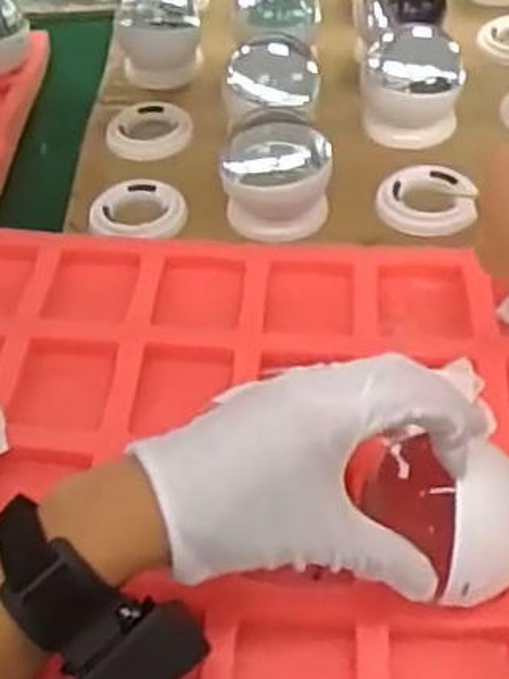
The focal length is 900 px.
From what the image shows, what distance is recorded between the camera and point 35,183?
2.553 feet

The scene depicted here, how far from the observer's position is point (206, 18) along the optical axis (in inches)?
33.34

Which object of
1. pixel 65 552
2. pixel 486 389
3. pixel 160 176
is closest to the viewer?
pixel 65 552

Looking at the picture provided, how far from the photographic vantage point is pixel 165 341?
1.748ft

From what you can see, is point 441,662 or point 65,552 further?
point 441,662

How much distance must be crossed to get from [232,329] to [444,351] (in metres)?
0.12

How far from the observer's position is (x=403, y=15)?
74.7 cm

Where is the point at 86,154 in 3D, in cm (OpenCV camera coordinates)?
(-13.3, -14.6, 70.2)

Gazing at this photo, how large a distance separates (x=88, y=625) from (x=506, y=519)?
7.29 inches

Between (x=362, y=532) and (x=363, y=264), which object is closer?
(x=362, y=532)

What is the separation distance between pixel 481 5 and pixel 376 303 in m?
0.46

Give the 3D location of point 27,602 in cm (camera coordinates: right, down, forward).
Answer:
(-8.8, 10.1, 35.0)

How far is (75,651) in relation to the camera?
372 mm

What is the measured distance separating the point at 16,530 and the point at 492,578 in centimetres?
20.6

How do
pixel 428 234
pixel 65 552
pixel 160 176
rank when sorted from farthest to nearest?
pixel 160 176
pixel 428 234
pixel 65 552

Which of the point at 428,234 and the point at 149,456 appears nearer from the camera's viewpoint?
the point at 149,456

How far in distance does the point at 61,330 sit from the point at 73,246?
0.267ft

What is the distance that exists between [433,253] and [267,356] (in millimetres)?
138

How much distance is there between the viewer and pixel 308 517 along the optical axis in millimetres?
376

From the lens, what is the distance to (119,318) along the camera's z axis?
54.3 centimetres

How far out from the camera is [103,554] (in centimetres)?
36.4

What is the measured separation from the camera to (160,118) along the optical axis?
73.9 centimetres

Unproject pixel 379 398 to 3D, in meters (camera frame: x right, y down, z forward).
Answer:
(0.050, 0.024, 0.372)
